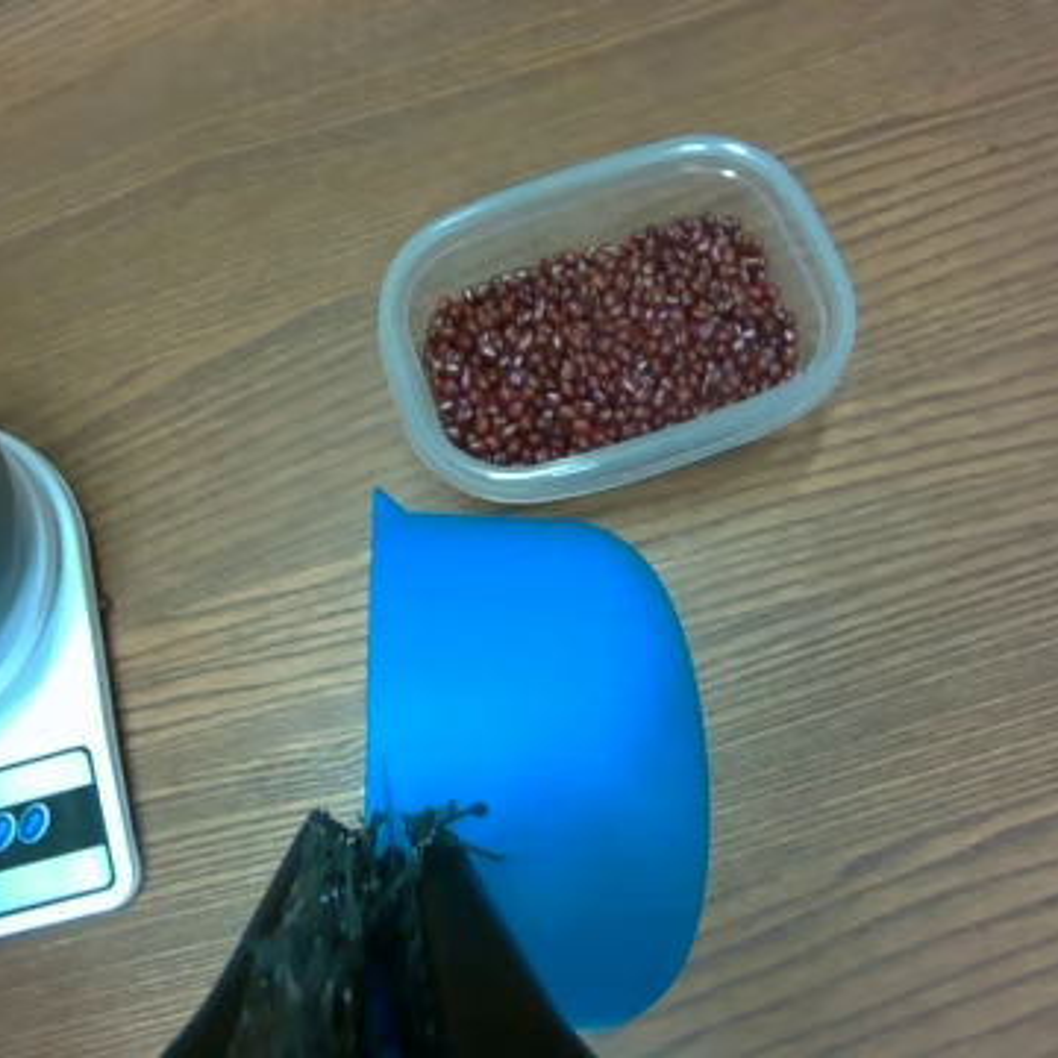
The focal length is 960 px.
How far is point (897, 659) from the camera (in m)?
0.356
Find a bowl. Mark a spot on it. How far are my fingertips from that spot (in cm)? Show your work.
Where the fingertips would meet: pixel (401, 873), depth ≈ 9.5 cm
Bowl: pixel (592, 204), depth ≈ 36.3 cm
Forward = object depth − fingertip depth = 36.3 − 9.5 = 26.8 cm
Right of the fingertips ≈ 7.2 cm
Down from the fingertips ≈ -15.6 cm
Total distance = √(forward² + right² + down²) = √(26.8² + 7.2² + (-15.6)²) = 31.8 cm
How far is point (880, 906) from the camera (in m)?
0.333
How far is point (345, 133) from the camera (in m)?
0.463
